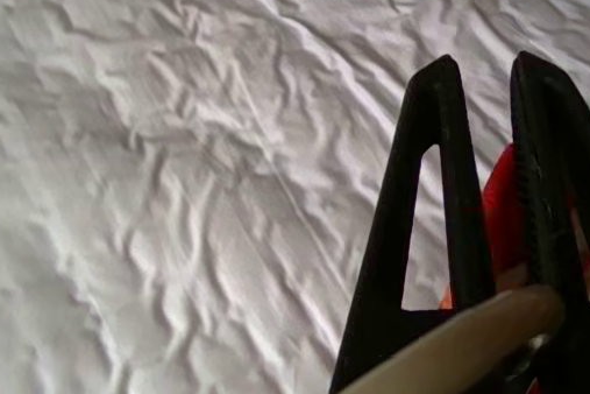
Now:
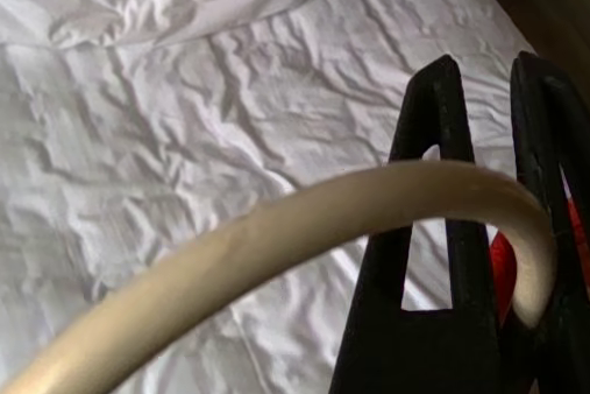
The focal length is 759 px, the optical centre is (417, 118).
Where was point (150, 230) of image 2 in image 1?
[176, 81]
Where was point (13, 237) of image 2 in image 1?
[46, 95]
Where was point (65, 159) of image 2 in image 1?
[85, 18]
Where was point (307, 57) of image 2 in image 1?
out of view
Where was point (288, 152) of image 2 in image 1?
out of view
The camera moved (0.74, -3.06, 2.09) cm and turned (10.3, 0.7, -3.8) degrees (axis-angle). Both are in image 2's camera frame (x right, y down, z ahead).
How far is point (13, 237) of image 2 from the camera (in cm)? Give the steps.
Same point in image 1: (46, 95)
Lens distortion: small
With the camera's turn undone = (46, 95) rotated by (-10.3, -0.7, 3.8) degrees = (29, 207)
Parallax in y = 207 − 237 = -30 px
Pixels from centre = 207 − 118 = 89 px
Depth = (focal length × move down − pixels from centre × move ahead) ÷ parallax = (759 × (-3.06) − 89 × 2.09) ÷ (-30) = (-2322.54 − 186.01) ÷ (-30) = -2508.55 ÷ (-30) = 83.6 cm
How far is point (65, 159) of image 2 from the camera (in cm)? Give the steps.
Same point in image 1: (85, 18)
Lens distortion: small
With the camera's turn undone = (85, 18) rotated by (-10.3, -0.7, 3.8) degrees = (80, 133)
Parallax in y = 133 − 159 = -26 px
Pixels from centre = 133 − 118 = 15 px
Depth = (focal length × move down − pixels from centre × move ahead) ÷ parallax = (759 × (-3.06) − 15 × 2.09) ÷ (-26) = (-2322.54 − 31.35) ÷ (-26) = -2353.89 ÷ (-26) = 90.5 cm
